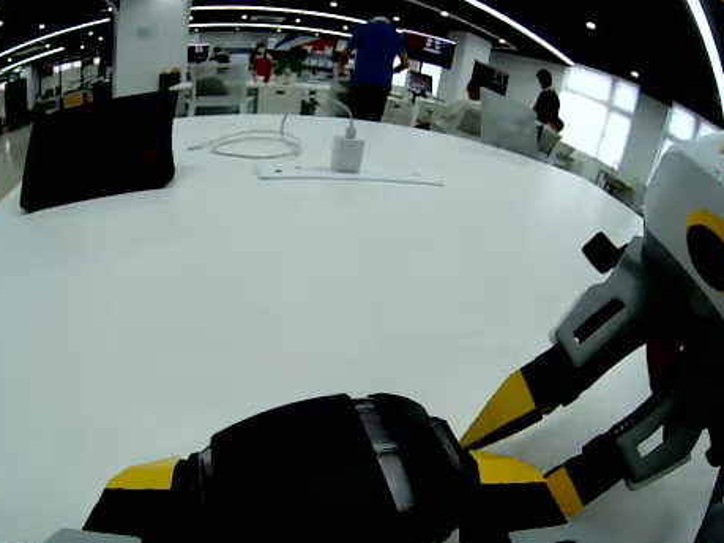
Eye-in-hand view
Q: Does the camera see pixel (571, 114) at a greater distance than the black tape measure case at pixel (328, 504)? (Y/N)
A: Y
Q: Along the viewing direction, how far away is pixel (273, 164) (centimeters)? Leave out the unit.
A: 46.7
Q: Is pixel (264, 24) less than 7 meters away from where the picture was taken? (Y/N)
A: Y
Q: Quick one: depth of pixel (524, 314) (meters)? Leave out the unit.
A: 0.266
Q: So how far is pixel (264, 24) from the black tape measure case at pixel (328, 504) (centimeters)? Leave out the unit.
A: 666.4
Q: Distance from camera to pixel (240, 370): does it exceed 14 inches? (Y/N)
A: N
